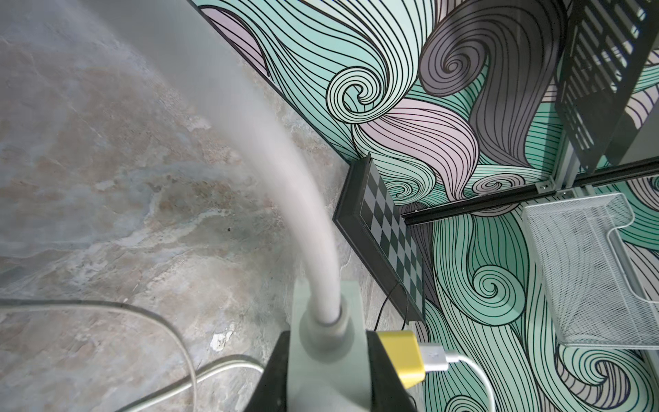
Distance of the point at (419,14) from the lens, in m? 0.30 meters
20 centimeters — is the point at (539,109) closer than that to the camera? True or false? false
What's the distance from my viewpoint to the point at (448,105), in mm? 410 millimeters
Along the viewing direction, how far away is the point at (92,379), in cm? 14 centimeters
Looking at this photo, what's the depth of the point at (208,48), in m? 0.04 meters
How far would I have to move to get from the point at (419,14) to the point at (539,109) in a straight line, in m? 0.29 meters
